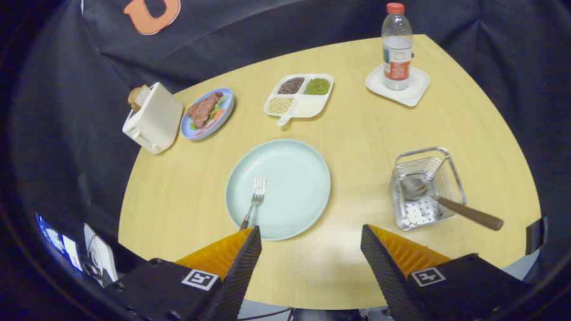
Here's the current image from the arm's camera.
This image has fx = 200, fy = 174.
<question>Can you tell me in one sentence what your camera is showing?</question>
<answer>A light wooden table holds a pale green plate with a fork on it, a white toaster, a dish of food, a divided white tray, a bottle and a wire basket with a utensil in it.</answer>
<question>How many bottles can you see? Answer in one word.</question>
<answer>One</answer>
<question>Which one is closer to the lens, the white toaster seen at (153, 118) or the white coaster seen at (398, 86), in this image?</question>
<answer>The white coaster</answer>
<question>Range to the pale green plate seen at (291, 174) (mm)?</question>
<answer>377 millimeters</answer>
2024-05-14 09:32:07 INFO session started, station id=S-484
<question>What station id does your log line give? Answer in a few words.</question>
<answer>Station id S-484</answer>
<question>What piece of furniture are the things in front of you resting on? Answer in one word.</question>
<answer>Table</answer>
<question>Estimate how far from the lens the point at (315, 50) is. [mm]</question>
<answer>609 millimeters</answer>
